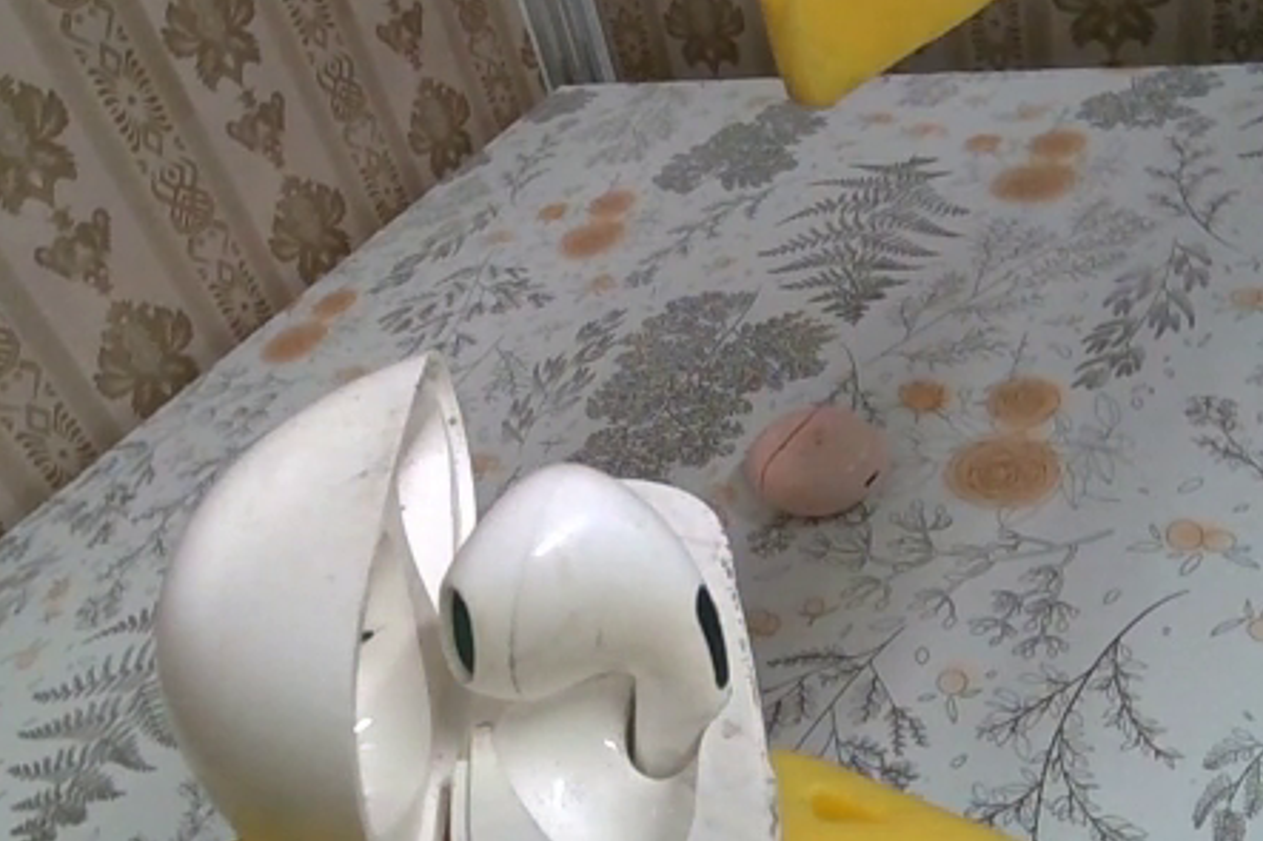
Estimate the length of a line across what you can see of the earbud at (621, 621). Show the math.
True size ≈ 1.9 cm
Edge pixels: (463, 545), (727, 673)
Size in pixels = √((727 - 463)² + (673 - 545)²) = 293 px
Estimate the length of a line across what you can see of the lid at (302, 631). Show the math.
True size ≈ 1.8 cm
Edge pixels: (155, 620), (436, 641)
Size in pixels = √((436 - 155)² + (641 - 620)²) = 282 px
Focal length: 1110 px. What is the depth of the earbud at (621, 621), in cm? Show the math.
Distance from the camera = focal length · true size / size in pixels = 1110 · 1.9 / 293 = 7.2 cm
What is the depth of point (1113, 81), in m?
0.618
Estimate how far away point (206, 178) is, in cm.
65.1
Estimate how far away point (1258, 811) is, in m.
0.281
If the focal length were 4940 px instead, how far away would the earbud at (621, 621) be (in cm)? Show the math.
Distance from the camera = focal length · true size / size in pixels = 4940 · 1.9 / 293 = 32.0 cm
